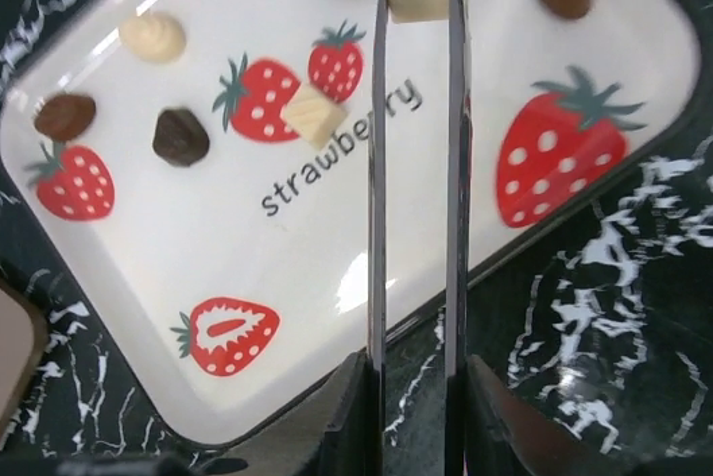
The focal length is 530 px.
Please report the distance between the fingertips and the chocolate at [181, 142]. In m, please. 0.224
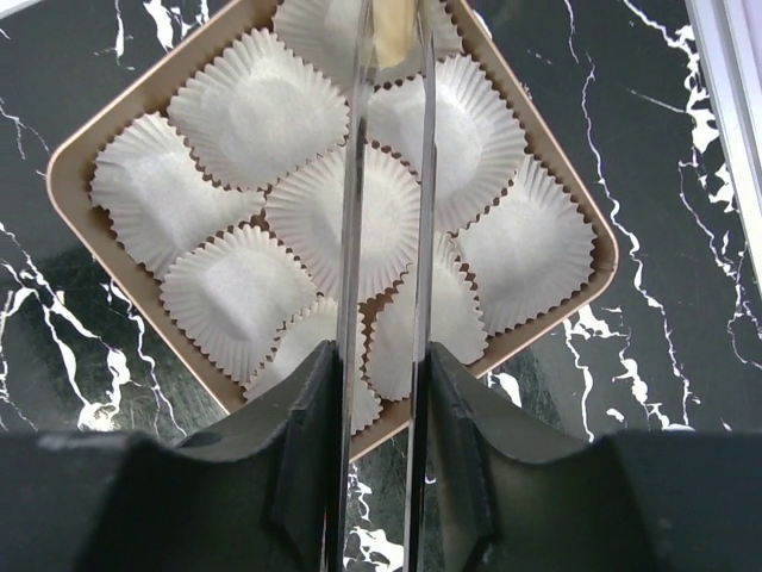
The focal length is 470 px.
Please report the distance between the fingertips and the brown tray at [69, 169]. In m, please. 0.162
